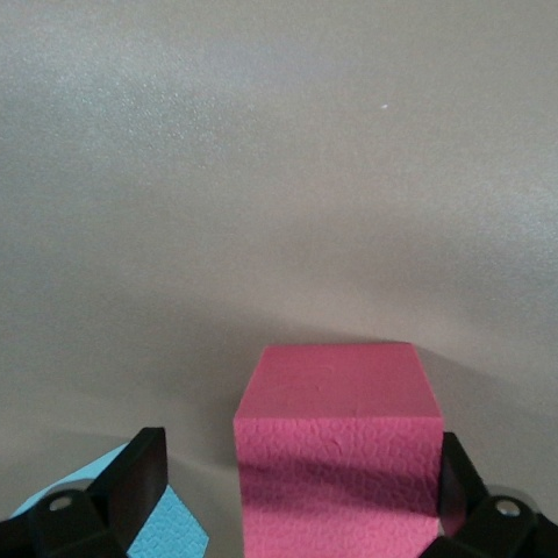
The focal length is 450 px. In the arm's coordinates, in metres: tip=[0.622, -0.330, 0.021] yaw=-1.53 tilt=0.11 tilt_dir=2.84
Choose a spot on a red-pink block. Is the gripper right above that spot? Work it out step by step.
Red-pink block: pixel (338, 446)
Going straight down, the gripper lands at: (299, 454)
Offset right in the image ≈ 0.015 m
Offset up in the image ≈ 0.021 m
Image right, in the arm's axes = (cos(yaw), sin(yaw)) = (cos(-1.53), sin(-1.53)) = (0.041, -0.999)
Image up, in the arm's axes = (-sin(yaw), cos(yaw)) = (0.999, 0.041)
Move = offset right × image right + offset up × image up = 0.015 × (0.041, -0.999) + 0.021 × (0.999, 0.041) = (0.022, -0.014) m
Goal = tip + move = (0.622, -0.330) + (0.022, -0.014) = (0.644, -0.344) m
Length of the move = √(0.022² + (-0.014)²) = 0.026 m
Lined up (within 0.02 m)? 0.026 ≥ 0.02, so no
